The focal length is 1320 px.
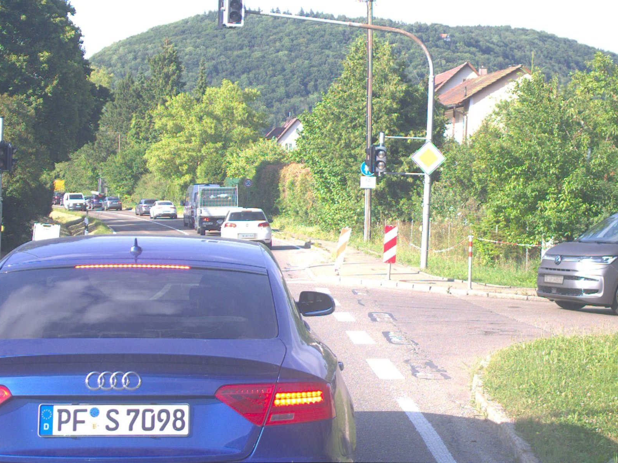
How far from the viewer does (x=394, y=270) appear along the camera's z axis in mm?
30922

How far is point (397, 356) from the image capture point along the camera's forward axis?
13.9 m

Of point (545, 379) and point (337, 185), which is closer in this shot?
point (545, 379)

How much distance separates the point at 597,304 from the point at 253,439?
19.2m

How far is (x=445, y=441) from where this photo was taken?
28.8 feet

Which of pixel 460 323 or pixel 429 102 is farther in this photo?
pixel 429 102

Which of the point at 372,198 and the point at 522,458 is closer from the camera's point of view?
the point at 522,458

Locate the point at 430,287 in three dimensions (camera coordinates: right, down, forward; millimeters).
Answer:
(2368, 1083, 25787)

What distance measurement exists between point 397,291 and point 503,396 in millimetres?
15149

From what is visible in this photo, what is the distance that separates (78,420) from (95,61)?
69479mm

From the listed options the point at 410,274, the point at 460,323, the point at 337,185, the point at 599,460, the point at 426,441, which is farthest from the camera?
the point at 337,185

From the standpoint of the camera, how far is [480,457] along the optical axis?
843 centimetres

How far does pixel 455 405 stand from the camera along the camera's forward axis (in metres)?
10.5

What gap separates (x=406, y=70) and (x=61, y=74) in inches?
1077

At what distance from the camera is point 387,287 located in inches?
1030

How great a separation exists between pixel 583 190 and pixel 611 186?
591 mm

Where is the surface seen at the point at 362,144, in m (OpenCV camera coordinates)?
(2.16, -3.51, 53.29)

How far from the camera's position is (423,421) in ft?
31.5

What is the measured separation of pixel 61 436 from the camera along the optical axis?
4.61 m

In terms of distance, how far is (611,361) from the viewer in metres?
12.8

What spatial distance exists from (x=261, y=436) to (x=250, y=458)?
0.28 ft

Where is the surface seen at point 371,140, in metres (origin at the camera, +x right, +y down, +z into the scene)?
(2.50, -3.60, 52.68)

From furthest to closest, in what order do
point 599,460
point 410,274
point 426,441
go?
point 410,274 > point 426,441 > point 599,460
